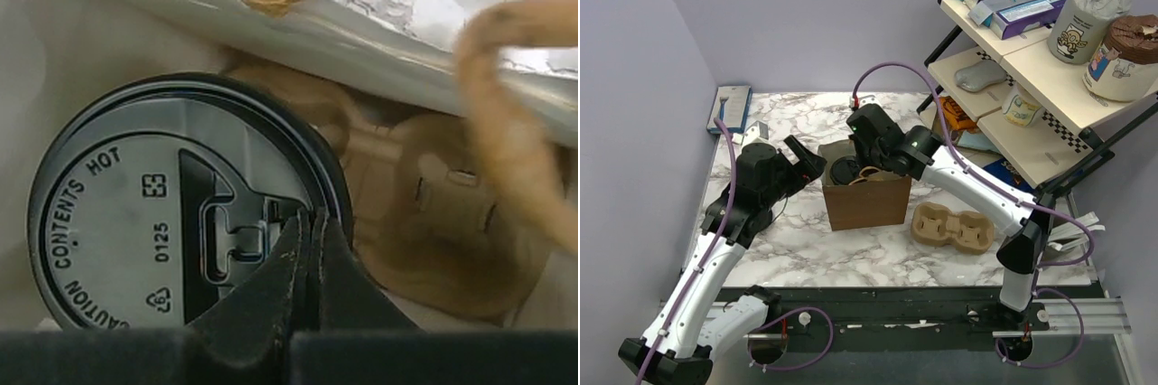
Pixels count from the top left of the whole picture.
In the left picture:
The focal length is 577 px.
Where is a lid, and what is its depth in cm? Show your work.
Pixel: (161, 212)
Opposite edges: (36, 277), (294, 118)
Span in the image = √((294 - 36)² + (277 - 118)²) = 303 px
Physical span ≈ 8.3 cm
Depth = focal length × physical span / span in the image = 577 × 8.3 / 303 = 15.8 cm
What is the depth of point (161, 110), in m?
0.145
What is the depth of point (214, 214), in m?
0.148
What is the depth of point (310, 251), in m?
0.119
